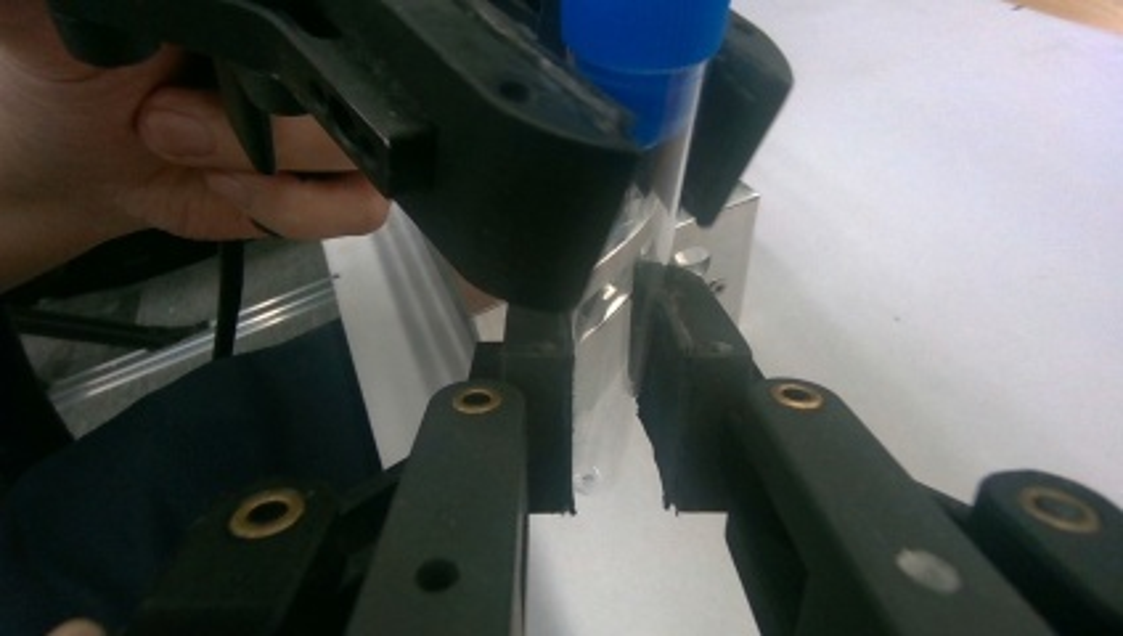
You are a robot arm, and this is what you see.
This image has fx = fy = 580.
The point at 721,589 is 0.0 cm above the table.
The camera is 19.2 cm above the table.
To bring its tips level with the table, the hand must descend 10.4 cm.
